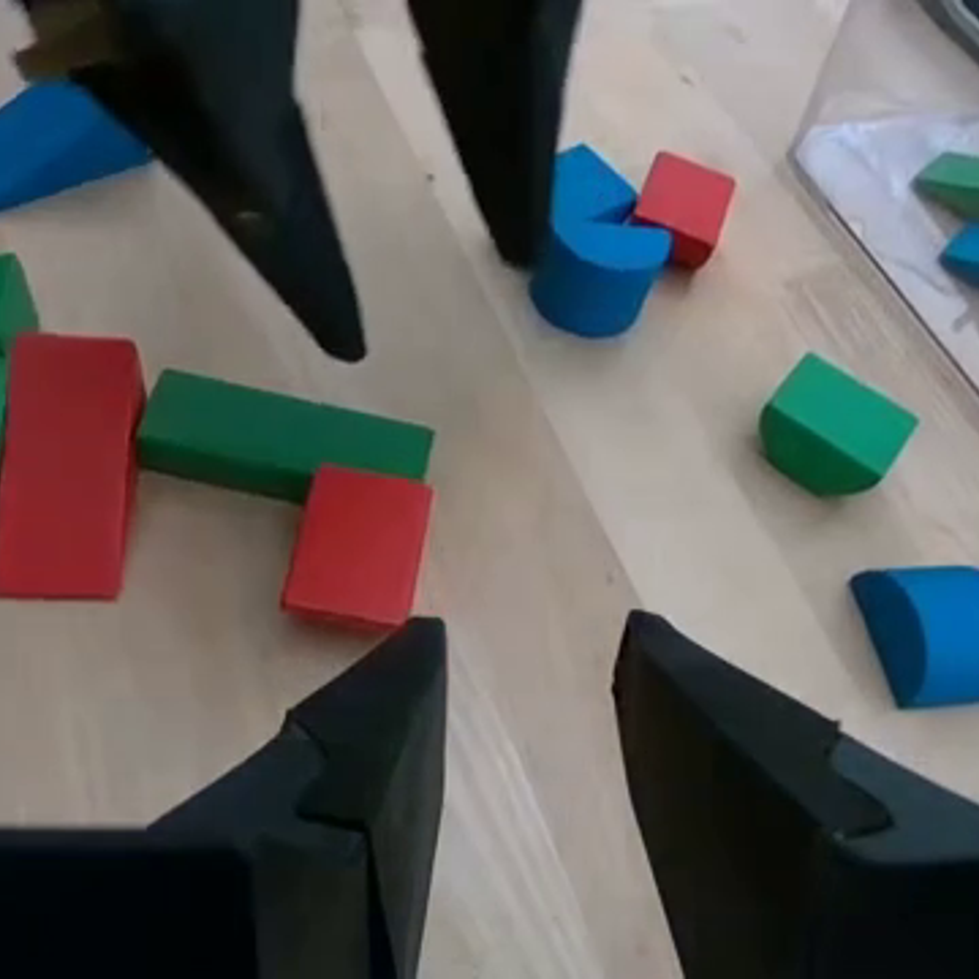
the green cube at (836, 431) width: 0.037 m.
estimated 3D distance, the green cube at (836, 431) to the small red cube at (683, 199): 0.098 m.
the small red cube at (683, 199) z-depth: 0.296 m.
